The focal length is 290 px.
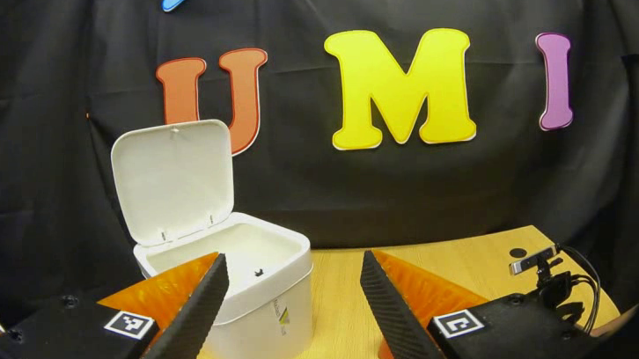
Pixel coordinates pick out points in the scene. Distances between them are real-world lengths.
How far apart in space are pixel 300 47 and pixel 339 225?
51.3 centimetres

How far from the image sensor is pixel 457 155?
62.7cm

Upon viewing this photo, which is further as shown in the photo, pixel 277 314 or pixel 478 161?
pixel 478 161

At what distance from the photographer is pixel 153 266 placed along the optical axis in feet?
1.07

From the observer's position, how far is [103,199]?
687 mm

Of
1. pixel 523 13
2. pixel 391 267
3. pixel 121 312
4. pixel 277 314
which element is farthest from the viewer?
pixel 523 13

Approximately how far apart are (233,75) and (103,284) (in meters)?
0.87

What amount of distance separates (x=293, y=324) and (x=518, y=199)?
0.69 meters

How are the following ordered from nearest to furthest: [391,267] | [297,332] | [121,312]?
[121,312] → [391,267] → [297,332]

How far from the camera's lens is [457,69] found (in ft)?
1.84

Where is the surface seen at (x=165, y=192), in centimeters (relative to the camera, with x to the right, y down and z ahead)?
(-21.2, 2.6, 35.1)

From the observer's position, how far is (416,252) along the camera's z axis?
732 millimetres

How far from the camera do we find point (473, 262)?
63.0 centimetres

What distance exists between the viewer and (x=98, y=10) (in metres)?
0.51

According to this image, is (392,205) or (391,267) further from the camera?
(392,205)

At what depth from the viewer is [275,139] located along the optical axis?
0.66 m

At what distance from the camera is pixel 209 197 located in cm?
41.9

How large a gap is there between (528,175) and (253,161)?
29.39 inches

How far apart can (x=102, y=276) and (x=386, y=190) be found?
0.93m

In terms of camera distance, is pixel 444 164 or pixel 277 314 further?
pixel 444 164

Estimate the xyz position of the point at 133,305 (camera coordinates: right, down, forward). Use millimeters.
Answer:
(-71, 60, 83)

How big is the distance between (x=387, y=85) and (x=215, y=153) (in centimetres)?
41.3

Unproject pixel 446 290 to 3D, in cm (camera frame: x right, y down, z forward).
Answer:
(5.4, 5.5, 10.4)
